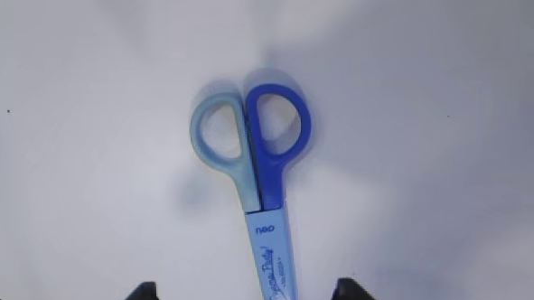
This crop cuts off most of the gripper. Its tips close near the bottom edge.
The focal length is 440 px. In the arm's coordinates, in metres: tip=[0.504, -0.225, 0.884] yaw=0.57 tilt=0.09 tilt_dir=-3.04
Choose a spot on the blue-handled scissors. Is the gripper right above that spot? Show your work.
Blue-handled scissors: at (262, 193)
Where the gripper would land: (254, 185)
Offset right in the picture ≈ 0.003 m
Offset up in the picture ≈ -0.004 m
Picture right, in the arm's axes = (cos(yaw), sin(yaw)) = (cos(0.57), sin(0.57)) = (0.842, 0.540)
Picture up, in the arm's axes = (-sin(yaw), cos(yaw)) = (-0.540, 0.842)
Move = offset right · picture right + offset up · picture up = 0.003 · (0.842, 0.540) + (-0.004) · (-0.540, 0.842) = (0.005, -0.002) m
Goal = tip + move = (0.504, -0.225) + (0.005, -0.002) = (0.509, -0.227) m
Distance to move = √(0.005² + (-0.002)²) = 0.005 m
Lined up (within 0.02 m)? 0.005 < 0.02, so yes
